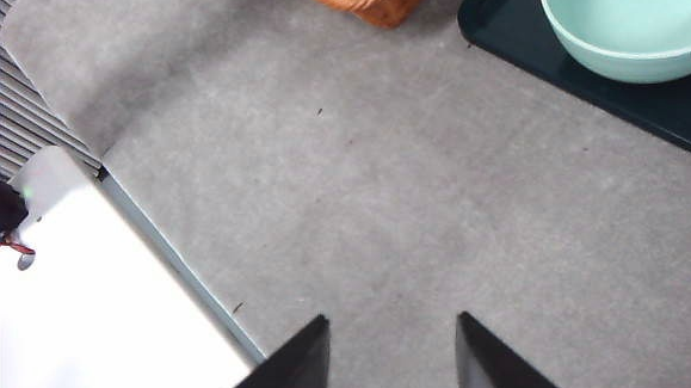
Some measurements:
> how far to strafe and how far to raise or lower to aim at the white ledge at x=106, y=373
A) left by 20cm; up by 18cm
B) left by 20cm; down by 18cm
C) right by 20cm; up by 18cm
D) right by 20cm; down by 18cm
B
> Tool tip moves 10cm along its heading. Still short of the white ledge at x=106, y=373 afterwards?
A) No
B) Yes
B
